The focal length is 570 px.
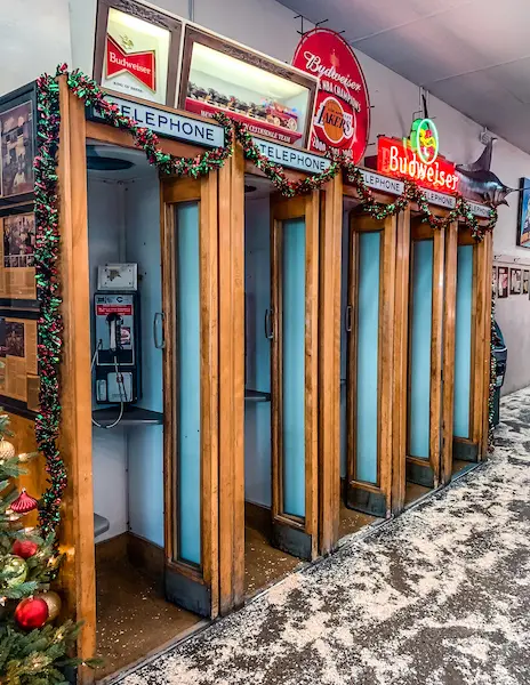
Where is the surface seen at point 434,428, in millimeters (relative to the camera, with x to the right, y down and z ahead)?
(1584, 805, 5316)

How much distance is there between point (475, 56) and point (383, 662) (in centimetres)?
554

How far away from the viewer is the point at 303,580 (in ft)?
11.9

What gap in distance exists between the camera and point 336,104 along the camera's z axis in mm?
4555

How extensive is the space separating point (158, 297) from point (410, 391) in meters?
3.00

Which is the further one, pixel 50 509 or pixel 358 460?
pixel 358 460

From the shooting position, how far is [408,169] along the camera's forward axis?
485 centimetres

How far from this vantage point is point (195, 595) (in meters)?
3.22

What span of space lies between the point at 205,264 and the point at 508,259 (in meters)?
7.66

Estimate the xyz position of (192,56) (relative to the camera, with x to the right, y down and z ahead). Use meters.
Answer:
(-0.38, -1.49, 2.96)

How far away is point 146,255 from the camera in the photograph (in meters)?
3.63

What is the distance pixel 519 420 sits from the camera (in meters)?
8.12

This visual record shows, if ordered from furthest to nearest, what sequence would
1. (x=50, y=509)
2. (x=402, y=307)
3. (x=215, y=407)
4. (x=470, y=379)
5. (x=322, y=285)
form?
(x=470, y=379) > (x=402, y=307) > (x=322, y=285) > (x=215, y=407) > (x=50, y=509)

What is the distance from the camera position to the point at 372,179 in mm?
4176

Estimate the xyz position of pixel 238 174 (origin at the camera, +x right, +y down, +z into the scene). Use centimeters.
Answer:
(-15, -93, 314)

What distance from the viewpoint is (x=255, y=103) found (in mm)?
3498

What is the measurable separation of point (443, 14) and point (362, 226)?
193 cm

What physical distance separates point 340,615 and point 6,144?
118 inches

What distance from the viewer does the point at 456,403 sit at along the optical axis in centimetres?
625

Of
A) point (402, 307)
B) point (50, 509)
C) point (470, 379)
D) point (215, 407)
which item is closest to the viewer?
point (50, 509)

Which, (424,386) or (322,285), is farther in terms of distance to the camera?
(424,386)

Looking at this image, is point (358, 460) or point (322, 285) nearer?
point (322, 285)

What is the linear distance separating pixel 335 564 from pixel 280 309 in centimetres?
178
